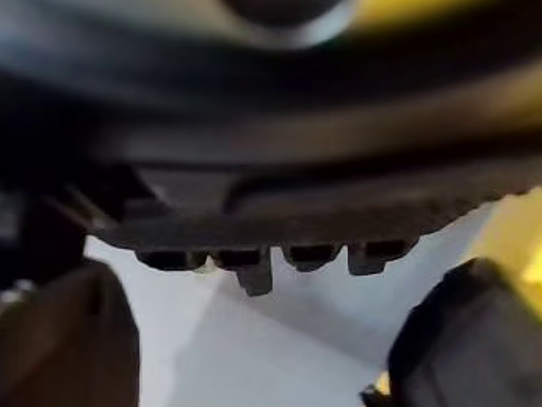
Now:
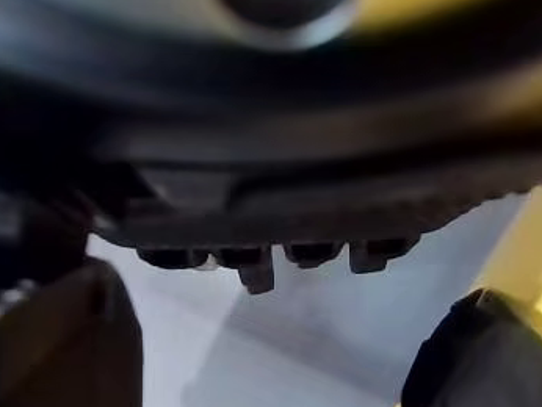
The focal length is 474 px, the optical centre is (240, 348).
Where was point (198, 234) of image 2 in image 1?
on the gripper
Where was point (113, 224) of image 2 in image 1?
on the gripper
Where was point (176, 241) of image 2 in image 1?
on the gripper
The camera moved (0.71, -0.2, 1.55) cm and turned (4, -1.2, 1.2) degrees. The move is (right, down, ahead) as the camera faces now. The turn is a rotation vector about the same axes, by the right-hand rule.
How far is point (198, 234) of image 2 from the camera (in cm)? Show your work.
In image 1: it moves with the camera, so can't triangulate
Depth by eye ≈ 7.3 cm
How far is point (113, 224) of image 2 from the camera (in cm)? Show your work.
In image 1: it moves with the camera, so can't triangulate
Depth by eye ≈ 6.7 cm
